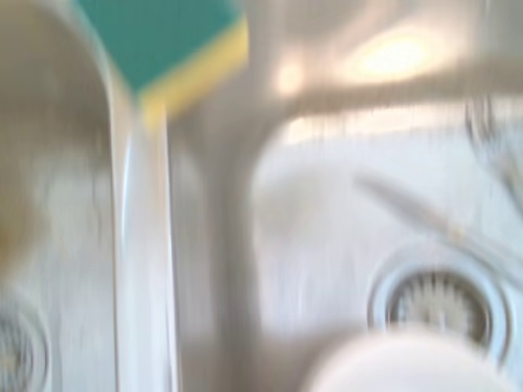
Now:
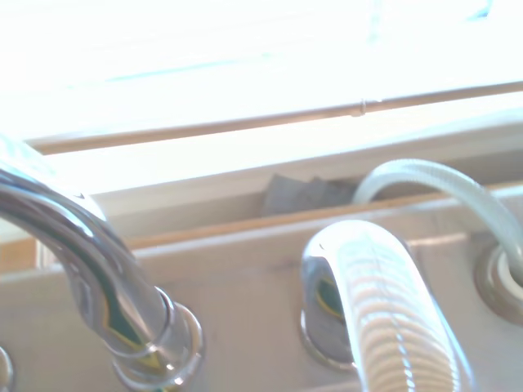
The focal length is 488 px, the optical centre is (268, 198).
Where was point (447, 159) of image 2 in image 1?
out of view
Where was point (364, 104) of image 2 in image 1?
out of view
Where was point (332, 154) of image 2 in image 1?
out of view
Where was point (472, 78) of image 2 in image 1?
out of view
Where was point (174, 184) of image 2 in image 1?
out of view
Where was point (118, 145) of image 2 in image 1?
out of view
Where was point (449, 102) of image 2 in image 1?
out of view
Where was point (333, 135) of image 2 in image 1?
out of view
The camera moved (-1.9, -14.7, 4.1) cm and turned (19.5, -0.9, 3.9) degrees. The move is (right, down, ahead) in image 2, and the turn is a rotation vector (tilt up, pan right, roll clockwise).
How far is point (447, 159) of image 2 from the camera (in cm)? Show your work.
In image 1: out of view, so can't triangulate
Estimated depth: about 44.9 cm
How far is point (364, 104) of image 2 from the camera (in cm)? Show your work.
In image 1: out of view, so can't triangulate
Estimated depth: about 40.7 cm
